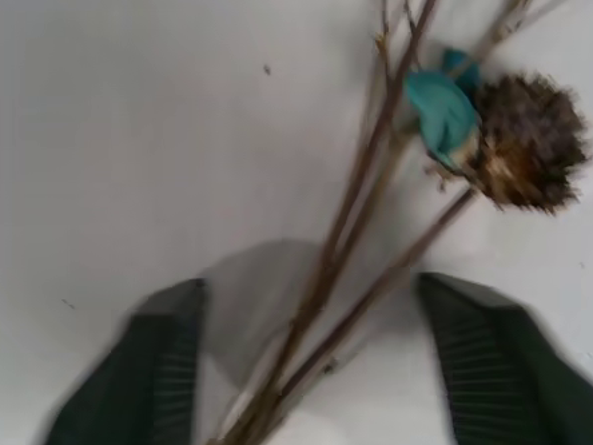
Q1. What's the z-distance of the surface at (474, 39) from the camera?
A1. 10.7 cm.

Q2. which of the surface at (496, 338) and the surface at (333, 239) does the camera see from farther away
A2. The surface at (333, 239).

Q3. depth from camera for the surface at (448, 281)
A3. 9.3 cm.

